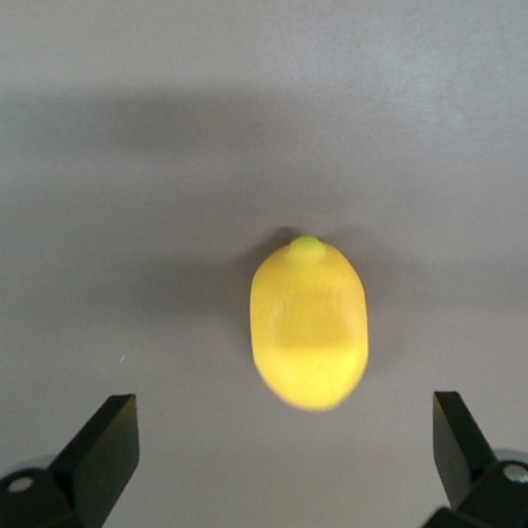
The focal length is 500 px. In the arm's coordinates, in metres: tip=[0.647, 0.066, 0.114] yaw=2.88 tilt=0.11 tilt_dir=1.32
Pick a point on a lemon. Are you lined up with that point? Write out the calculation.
Lemon: pixel (308, 308)
Where the gripper would land: (293, 316)
Gap right in the picture ≈ 0.007 m
Gap up in the picture ≈ 0.004 m
Picture right, in the arm's axes = (cos(yaw), sin(yaw)) = (cos(2.88), sin(2.88)) = (-0.966, 0.259)
Picture up, in the arm's axes = (-sin(yaw), cos(yaw)) = (-0.259, -0.966)
Move = gap right × picture right + gap up × picture up = 0.007 × (-0.966, 0.259) + 0.004 × (-0.259, -0.966) = (-0.008, -0.002) m
New position = tip + move = (0.647, 0.066) + (-0.008, -0.002) = (0.639, 0.064) m
Length of the move = √((-0.008)² + (-0.002)²) = 0.008 m
Lined up (within 0.02 m)? 0.008 < 0.02, so yes
